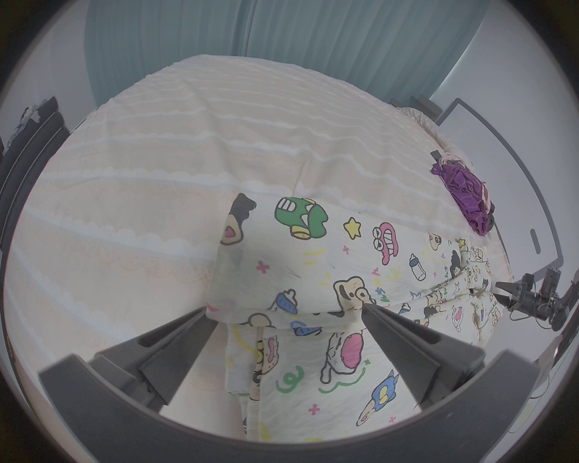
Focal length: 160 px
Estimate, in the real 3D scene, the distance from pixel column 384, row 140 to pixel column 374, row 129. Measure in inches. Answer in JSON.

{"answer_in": 2}

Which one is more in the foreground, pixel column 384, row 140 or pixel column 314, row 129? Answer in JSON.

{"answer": "pixel column 314, row 129"}

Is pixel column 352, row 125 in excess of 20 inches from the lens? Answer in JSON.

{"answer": false}

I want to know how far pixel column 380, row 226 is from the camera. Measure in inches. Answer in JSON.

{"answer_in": 7}

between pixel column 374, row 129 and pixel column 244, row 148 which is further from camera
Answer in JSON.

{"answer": "pixel column 374, row 129"}

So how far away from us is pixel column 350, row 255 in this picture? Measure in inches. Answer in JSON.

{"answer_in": 5}

